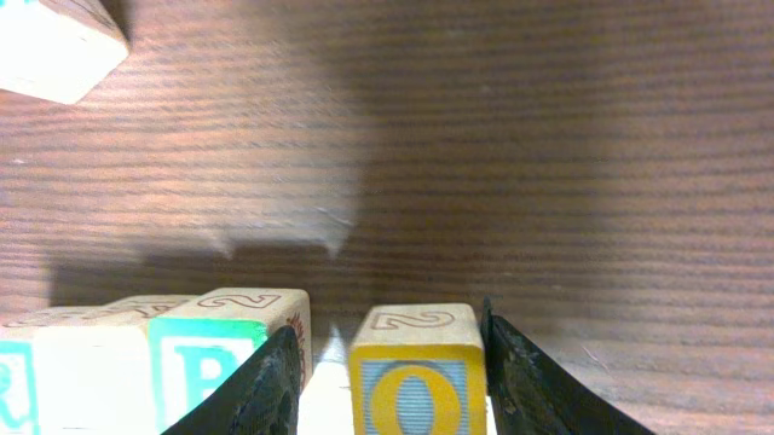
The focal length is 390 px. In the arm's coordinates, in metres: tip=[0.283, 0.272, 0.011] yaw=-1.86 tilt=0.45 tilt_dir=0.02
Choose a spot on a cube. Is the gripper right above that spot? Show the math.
Cube: pixel (92, 352)
Spot straight below the gripper: (382, 359)
Offset right in the image ~ -0.068 m
Offset up in the image ~ 0.002 m
Image right, in the arm's axes = (cos(yaw), sin(yaw)) = (cos(-1.86), sin(-1.86)) = (-0.285, -0.958)
Image up, in the arm's axes = (-sin(yaw), cos(yaw)) = (0.958, -0.285)
Move = offset right * image right + offset up * image up = -0.068 * (-0.285, -0.958) + 0.002 * (0.958, -0.285) = (0.021, 0.065) m
Goal = tip + move = (0.283, 0.272) + (0.021, 0.065) = (0.304, 0.337) m
Distance to move = sqrt(0.021**2 + 0.065**2) = 0.068 m
Lined up (within 0.02 m)? 0.068 >= 0.02, so no
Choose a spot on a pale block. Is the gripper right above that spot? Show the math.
Pale block: pixel (63, 41)
Spot straight below the gripper: (382, 359)
Offset right in the image ~ -0.086 m
Offset up in the image ~ 0.081 m
Image right, in the arm's axes = (cos(yaw), sin(yaw)) = (cos(-1.86), sin(-1.86)) = (-0.285, -0.958)
Image up, in the arm's axes = (-sin(yaw), cos(yaw)) = (0.958, -0.285)
Move = offset right * image right + offset up * image up = -0.086 * (-0.285, -0.958) + 0.081 * (0.958, -0.285) = (0.102, 0.059) m
Goal = tip + move = (0.283, 0.272) + (0.102, 0.059) = (0.385, 0.331) m
Distance to move = sqrt(0.102**2 + 0.059**2) = 0.118 m
Lined up (within 0.02 m)? 0.118 >= 0.02, so no
